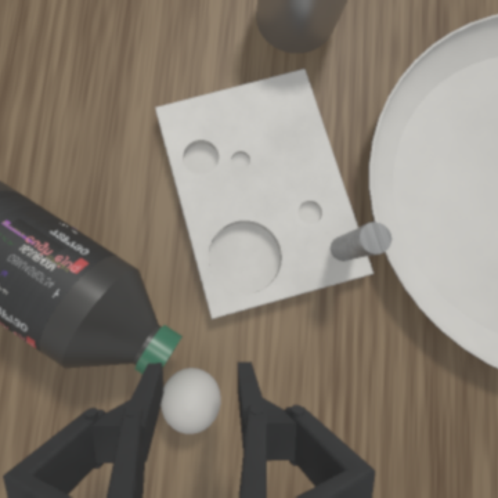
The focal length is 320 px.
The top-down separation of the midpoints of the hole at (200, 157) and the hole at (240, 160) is 0.028 m.
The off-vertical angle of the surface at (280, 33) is 2 deg.
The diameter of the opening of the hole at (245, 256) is 0.050 m.
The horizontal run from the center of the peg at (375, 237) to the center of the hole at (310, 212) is 0.033 m.
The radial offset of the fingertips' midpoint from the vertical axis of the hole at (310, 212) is 0.119 m.
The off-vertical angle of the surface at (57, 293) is 81 deg.
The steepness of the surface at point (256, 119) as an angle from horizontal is 0 deg.
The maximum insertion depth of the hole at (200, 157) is 0.007 m.
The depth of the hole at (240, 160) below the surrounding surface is 0.004 m.
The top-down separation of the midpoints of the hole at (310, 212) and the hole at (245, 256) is 0.054 m.
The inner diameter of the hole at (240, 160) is 0.014 m.
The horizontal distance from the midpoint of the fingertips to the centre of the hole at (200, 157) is 0.134 m.
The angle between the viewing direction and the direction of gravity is 9 deg.
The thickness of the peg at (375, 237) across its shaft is 0.017 m.
